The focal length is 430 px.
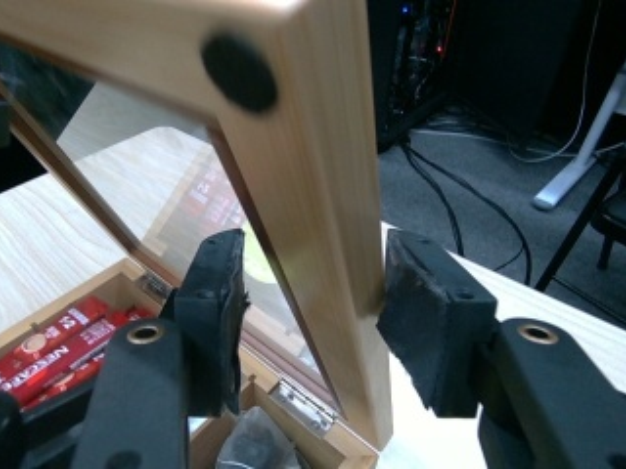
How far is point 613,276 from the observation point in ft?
4.481

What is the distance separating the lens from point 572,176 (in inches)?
67.22

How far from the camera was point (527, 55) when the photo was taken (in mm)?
1576

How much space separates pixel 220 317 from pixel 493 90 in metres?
1.973

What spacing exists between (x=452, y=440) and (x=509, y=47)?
5.577 ft

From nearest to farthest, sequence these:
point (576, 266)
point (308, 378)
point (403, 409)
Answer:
point (308, 378), point (403, 409), point (576, 266)

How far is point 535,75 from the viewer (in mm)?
1575

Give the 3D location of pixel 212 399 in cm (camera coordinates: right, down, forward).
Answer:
(-1.8, 2.9, 7.3)

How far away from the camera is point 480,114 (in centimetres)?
191.8

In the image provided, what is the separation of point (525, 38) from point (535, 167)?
20.47 inches

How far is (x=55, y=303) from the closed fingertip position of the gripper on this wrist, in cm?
25.2

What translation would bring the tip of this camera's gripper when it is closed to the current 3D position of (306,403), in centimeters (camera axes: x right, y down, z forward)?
(-0.3, 8.8, 12.6)

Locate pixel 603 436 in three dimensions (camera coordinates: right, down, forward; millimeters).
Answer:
(33, 23, 52)

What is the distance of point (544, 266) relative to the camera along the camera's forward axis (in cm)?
137.2

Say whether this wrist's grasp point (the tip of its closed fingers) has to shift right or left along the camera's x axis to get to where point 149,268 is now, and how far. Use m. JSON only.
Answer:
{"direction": "left", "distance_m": 0.121}

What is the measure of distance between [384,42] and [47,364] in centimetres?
161.0

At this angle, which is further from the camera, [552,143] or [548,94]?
[552,143]

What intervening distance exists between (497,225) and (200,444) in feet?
4.852

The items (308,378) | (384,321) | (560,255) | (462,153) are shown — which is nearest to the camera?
(384,321)

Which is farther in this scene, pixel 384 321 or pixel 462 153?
pixel 462 153

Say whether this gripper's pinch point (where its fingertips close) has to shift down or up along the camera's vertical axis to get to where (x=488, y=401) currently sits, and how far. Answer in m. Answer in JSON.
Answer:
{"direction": "down", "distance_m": 0.021}

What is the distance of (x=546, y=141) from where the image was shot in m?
1.939

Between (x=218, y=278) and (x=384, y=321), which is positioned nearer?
(x=218, y=278)

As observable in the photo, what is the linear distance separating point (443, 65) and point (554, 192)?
2.564 feet

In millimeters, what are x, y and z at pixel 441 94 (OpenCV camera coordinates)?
(603, -667, 2080)

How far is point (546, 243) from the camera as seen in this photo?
4.782 ft

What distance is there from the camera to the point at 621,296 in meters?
1.304
